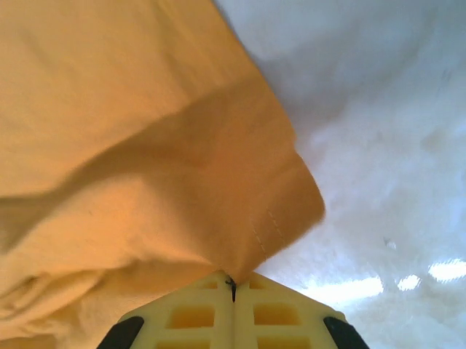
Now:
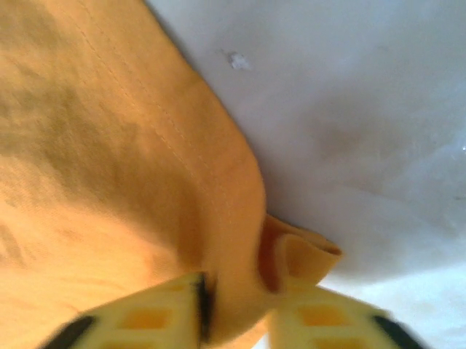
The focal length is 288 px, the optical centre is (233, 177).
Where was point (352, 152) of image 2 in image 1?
[431, 298]
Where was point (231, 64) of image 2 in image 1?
[386, 244]
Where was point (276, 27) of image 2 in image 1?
[413, 238]
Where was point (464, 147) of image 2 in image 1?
out of view
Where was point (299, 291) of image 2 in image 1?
on the gripper
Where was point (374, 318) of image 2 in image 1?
on the gripper
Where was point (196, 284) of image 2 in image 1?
on the gripper
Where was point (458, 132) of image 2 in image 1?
out of view
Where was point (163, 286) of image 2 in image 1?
on the gripper
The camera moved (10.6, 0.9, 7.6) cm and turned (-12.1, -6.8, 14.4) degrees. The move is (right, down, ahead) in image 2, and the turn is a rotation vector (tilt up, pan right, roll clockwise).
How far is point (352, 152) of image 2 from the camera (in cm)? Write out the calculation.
Match in image 1: (431, 298)
Lens distortion: small
Corrected for the turn = (431, 298) rotated by (12.1, 6.8, -14.4) degrees = (493, 182)
Shift in x = 493 - 352 = 141 px
Pixels from centre = 493 - 233 = 260 px
Depth = (focal length * move right - pixels from centre * move ahead) / shift = (288 * 10.6 - 260 * 7.6) / 141 = (3052.8 - 1976) / 141 = 1076.8 / 141 = 7.6 cm
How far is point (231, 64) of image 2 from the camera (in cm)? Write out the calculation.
Match in image 1: (386, 244)
Lens distortion: small
Corrected for the turn = (386, 244) rotated by (12.1, 6.8, -14.4) degrees = (436, 138)
Shift in x = 436 - 231 = 205 px
Pixels from centre = 436 - 233 = 203 px
Depth = (focal length * move right - pixels from centre * move ahead) / shift = (288 * 10.6 - 203 * 7.6) / 205 = (3052.8 - 1542.8) / 205 = 1510 / 205 = 7.4 cm
